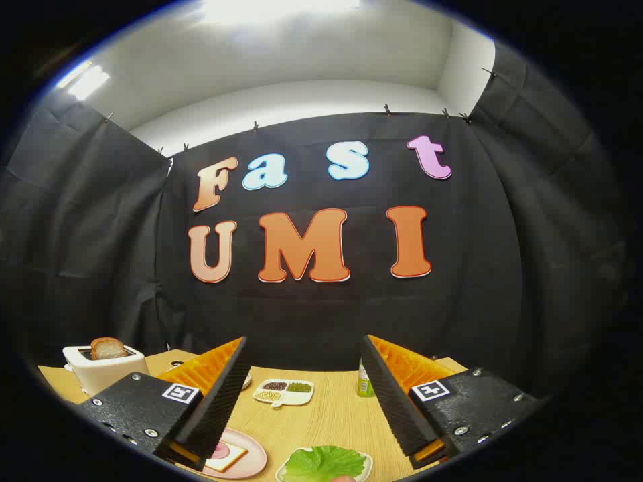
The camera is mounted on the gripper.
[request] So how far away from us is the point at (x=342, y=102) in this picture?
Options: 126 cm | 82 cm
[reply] 126 cm
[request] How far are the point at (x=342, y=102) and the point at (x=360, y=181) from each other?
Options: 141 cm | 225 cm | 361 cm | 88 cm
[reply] 88 cm
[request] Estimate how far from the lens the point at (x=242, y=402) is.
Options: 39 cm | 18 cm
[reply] 39 cm
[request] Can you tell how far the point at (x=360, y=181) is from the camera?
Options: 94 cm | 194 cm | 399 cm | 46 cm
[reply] 94 cm
